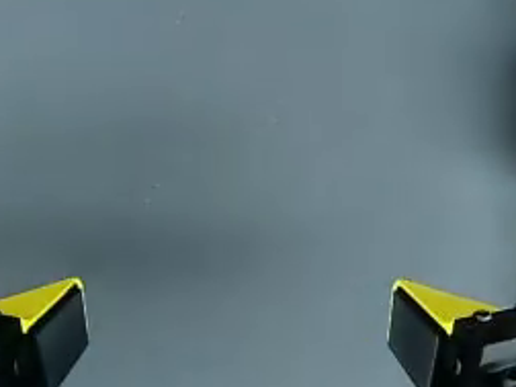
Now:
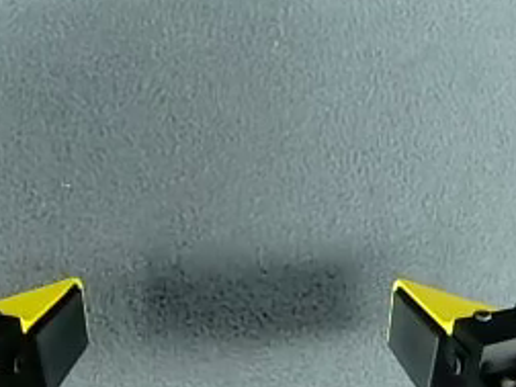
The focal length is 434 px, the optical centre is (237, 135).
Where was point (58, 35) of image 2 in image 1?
out of view
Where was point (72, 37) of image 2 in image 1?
out of view
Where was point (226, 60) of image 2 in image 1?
out of view
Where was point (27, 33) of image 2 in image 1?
out of view
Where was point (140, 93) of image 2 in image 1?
out of view
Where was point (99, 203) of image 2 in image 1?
out of view
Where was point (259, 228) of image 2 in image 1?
out of view
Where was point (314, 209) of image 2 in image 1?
out of view
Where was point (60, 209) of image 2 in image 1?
out of view
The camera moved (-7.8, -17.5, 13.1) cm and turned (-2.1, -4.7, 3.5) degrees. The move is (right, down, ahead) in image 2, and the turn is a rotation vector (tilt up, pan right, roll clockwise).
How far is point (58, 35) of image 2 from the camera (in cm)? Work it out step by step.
Same point in image 1: out of view, so can't triangulate
Depth ≈ 12.4 cm
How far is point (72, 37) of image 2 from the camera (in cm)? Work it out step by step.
Same point in image 1: out of view, so can't triangulate
Depth ≈ 12.4 cm
